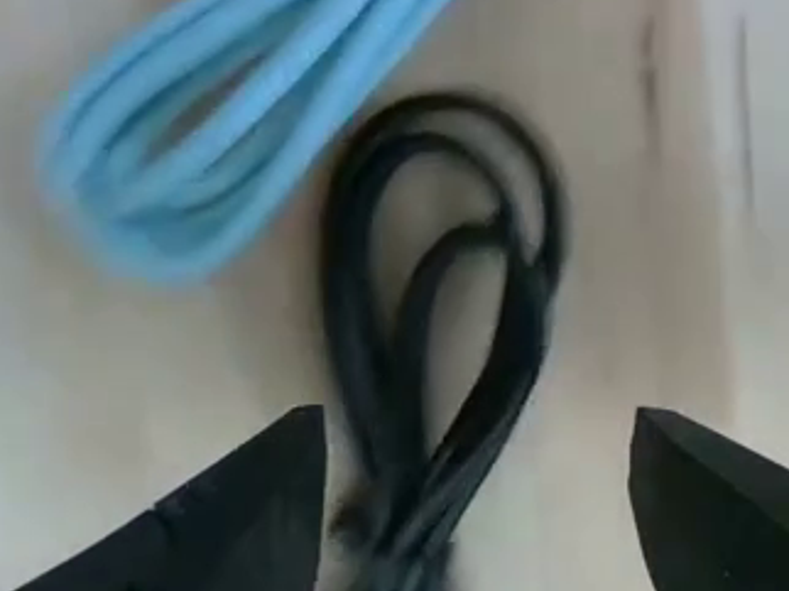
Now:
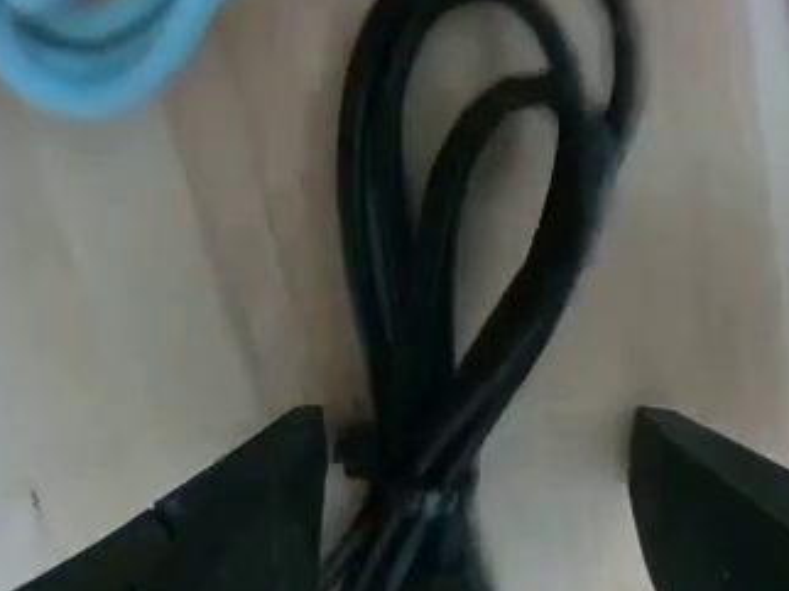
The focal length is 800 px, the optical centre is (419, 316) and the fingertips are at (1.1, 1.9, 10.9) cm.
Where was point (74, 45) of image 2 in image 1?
[154, 221]
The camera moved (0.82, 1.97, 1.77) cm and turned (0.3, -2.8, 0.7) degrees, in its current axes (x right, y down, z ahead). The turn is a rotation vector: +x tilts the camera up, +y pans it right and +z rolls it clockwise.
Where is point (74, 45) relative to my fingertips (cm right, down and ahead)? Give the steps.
Match in image 1: (154, 221)
Lens distortion: small
Corrected for the turn = (154, 221) rotated by (-0.3, 2.8, -0.7) degrees = (196, 230)
Disparity in y = 230 − 45 = 185 px
Pixels from centre = 230 − 316 = -86 px
Depth = (focal length × move down − pixels from centre × move ahead) / disparity = (800 × 1.97 − (-86) × 1.77) / 185 = (1576 − (-152.22)) / 185 = 1728.22 / 185 = 9.3 cm
Right of the camera = (x − centre x) × depth / focal length = (74 − 419) × 9.3 / 800 = -4.0 cm
Down from the camera = (y − centre y) × depth / focal length = (45 − 316) × 9.3 / 800 = -3.2 cm
From the fingertips = (right, down, depth) − fingertips = (-4.0, -3.2, 9.3) − (1.1, 1.9, 10.9) = (-5.1, -5.1, -1.6) cm
Between the fingers? no
